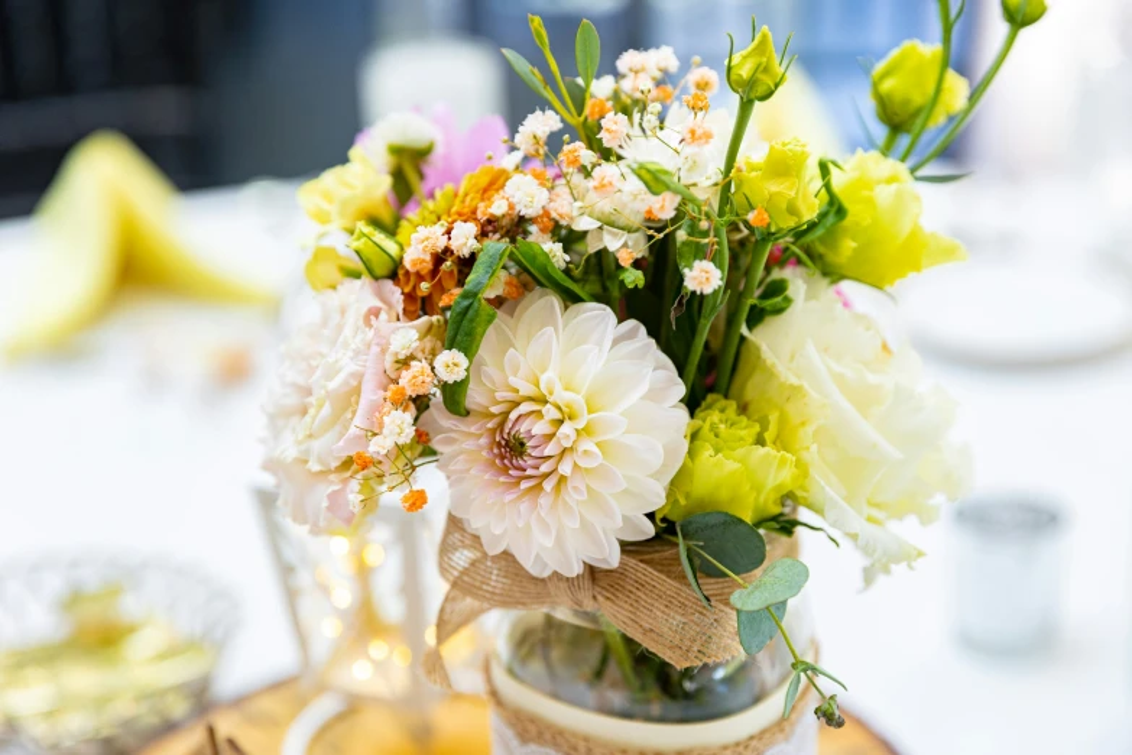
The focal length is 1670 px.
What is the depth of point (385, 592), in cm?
66.9
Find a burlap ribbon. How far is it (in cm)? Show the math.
Position in the image: (606, 592)
Opposite edges: (450, 586), (794, 554)
Apparent size = sqrt((794 - 450)^2 + (586 - 554)^2) = 345 px
Actual size ≈ 10.8 cm
Depth = focal length * actual size / apparent size = 1670 * 10.8 / 345 = 52.3 cm
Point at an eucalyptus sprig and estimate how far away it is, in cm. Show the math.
Position in the image: (755, 596)
Opposite edges: (697, 514), (842, 725)
Apparent size = sqrt((842 - 697)^2 + (725 - 514)^2) = 256 px
Actual size ≈ 7.6 cm
Depth = focal length * actual size / apparent size = 1670 * 7.6 / 256 = 49.6 cm
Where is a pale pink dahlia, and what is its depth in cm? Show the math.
Position in the image: (563, 434)
Opposite edges: (534, 573), (592, 304)
Apparent size = sqrt((592 - 534)^2 + (573 - 304)^2) = 275 px
Actual size ≈ 8.1 cm
Depth = focal length * actual size / apparent size = 1670 * 8.1 / 275 = 49.2 cm
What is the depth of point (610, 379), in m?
0.484
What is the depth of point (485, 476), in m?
0.496
